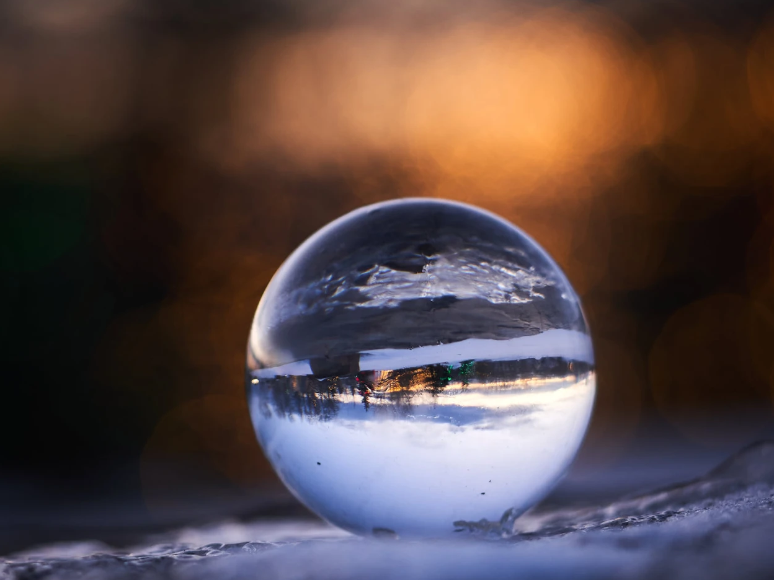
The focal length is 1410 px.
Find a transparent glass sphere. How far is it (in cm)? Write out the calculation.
Pixel: (419, 369)
Opposite edges: (250, 355), (593, 386)
Apparent size = sqrt((593 - 250)^2 + (386 - 355)^2) = 344 px
Physical size: about 6.5 cm
Distance = focal length * physical size / apparent size = 1410 * 6.5 / 344 = 26.6 cm
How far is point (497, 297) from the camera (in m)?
0.264
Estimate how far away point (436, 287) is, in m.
0.263
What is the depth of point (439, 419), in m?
0.257
